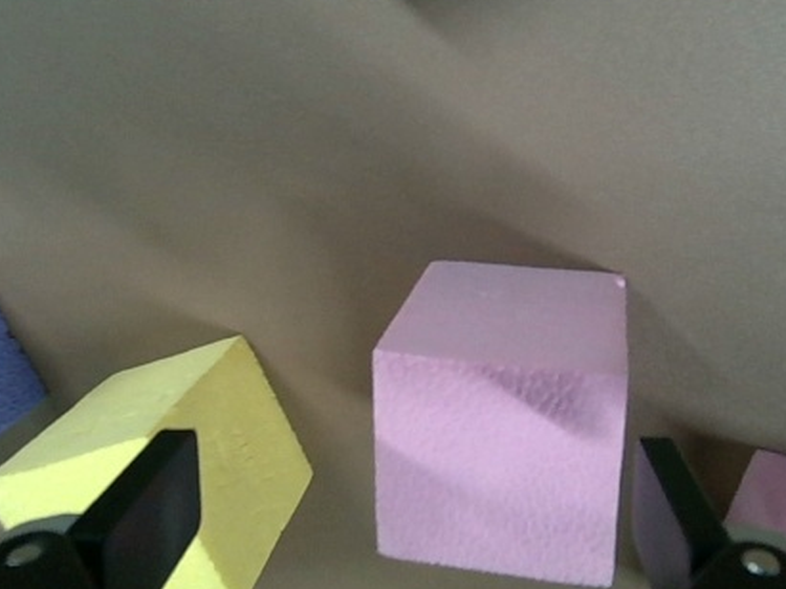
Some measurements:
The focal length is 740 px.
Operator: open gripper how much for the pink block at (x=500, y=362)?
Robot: I'd put it at 5.8 cm.
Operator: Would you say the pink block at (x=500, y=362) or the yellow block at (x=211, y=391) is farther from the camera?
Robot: The yellow block is farther.
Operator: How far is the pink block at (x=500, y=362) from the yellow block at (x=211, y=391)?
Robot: roughly 10.6 cm
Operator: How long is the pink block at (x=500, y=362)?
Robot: Looks like 8.3 cm.
